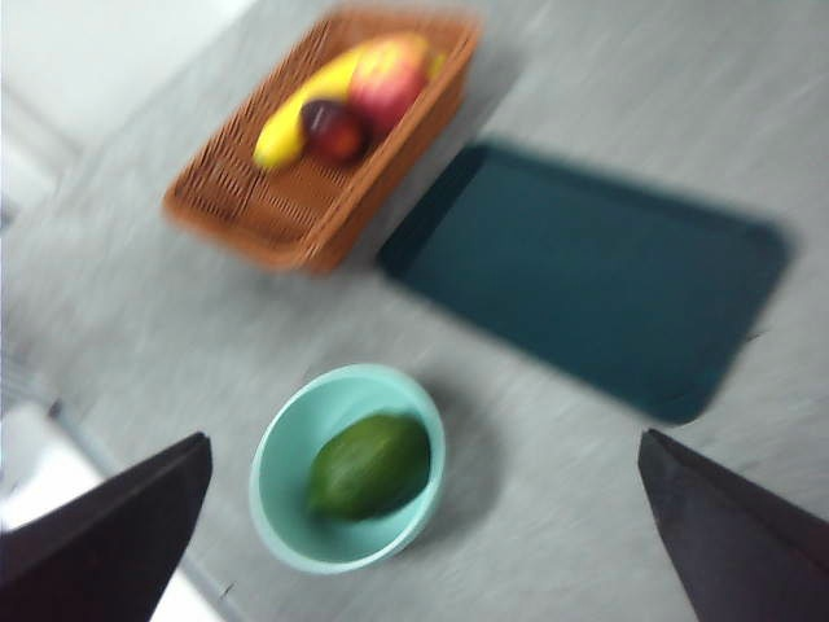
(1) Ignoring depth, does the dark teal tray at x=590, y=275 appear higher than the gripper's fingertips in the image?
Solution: Yes.
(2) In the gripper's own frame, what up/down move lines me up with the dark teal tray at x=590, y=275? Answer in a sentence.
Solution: It's 0.057 metres down in the gripper's frame.
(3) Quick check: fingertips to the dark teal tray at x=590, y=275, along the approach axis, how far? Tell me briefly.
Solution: Roughly 0.297 metres.
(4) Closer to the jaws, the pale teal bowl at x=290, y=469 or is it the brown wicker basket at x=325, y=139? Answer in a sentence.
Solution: The pale teal bowl is nearest.
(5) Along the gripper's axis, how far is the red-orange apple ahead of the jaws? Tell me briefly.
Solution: 0.437 metres forward.
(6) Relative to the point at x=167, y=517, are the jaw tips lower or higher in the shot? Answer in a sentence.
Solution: In the shot, the jaw tips appear higher than the point at x=167, y=517.
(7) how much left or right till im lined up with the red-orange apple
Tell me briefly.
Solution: 0.032 metres left.
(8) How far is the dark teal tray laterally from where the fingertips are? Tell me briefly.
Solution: 0.119 metres right, more or less.
